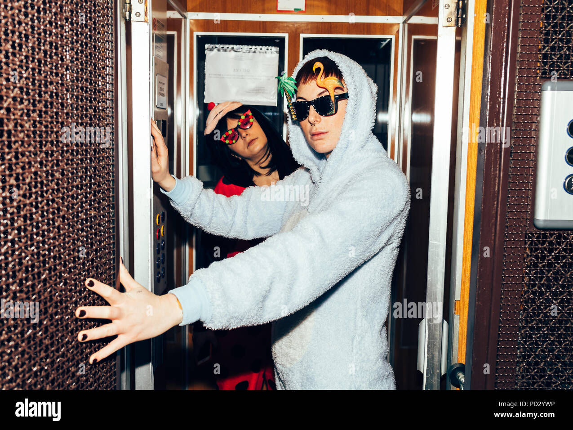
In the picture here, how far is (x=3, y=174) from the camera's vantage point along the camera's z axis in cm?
71

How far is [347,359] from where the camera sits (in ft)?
4.39

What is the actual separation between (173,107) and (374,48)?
1.15 m

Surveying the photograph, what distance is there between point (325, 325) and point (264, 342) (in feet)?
3.60

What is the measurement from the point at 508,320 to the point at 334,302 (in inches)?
18.8

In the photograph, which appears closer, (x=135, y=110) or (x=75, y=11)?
(x=75, y=11)

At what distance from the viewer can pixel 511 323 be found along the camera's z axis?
114 centimetres

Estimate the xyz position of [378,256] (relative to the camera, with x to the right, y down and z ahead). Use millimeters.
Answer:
(281, 127, 1359)

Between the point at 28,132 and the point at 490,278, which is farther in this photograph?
the point at 490,278

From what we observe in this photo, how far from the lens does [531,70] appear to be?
3.55 ft

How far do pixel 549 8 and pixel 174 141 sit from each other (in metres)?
1.54

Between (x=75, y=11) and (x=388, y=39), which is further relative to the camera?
(x=388, y=39)

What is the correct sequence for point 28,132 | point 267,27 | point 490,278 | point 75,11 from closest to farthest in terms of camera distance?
point 28,132
point 75,11
point 490,278
point 267,27

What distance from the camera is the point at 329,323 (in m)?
1.36

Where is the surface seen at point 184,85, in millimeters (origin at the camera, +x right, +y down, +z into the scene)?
(-565, -712, 2447)

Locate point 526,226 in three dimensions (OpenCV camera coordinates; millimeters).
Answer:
(599, 29, 1111)

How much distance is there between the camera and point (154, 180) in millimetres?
1498

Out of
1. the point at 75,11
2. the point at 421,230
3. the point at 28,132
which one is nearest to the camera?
the point at 28,132

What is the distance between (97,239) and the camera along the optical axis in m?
1.06

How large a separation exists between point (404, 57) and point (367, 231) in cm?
152

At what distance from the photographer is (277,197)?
1832 millimetres

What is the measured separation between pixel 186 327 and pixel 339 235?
180 centimetres

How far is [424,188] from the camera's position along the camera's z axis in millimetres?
1752
